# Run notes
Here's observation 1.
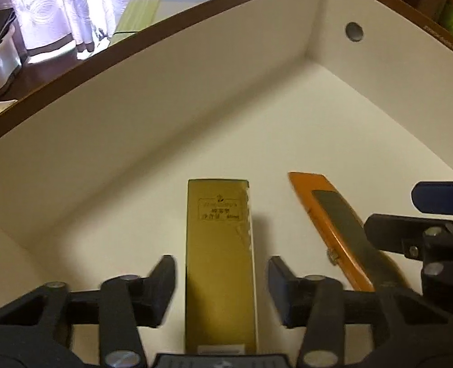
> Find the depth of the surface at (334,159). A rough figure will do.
28 cm
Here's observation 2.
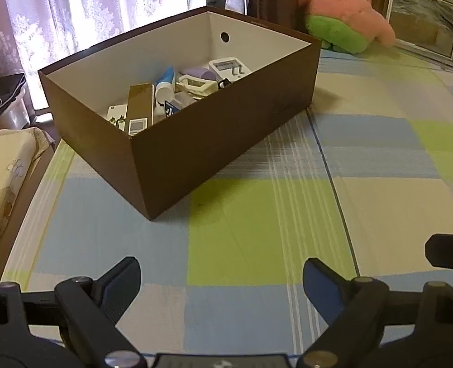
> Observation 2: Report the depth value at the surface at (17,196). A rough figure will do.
83 cm
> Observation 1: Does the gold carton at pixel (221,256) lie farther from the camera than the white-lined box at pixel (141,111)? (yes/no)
No
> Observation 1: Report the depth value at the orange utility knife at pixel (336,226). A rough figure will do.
23 cm
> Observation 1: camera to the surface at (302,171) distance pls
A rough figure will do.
27 cm
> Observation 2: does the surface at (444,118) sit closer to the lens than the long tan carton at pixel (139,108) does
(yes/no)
No
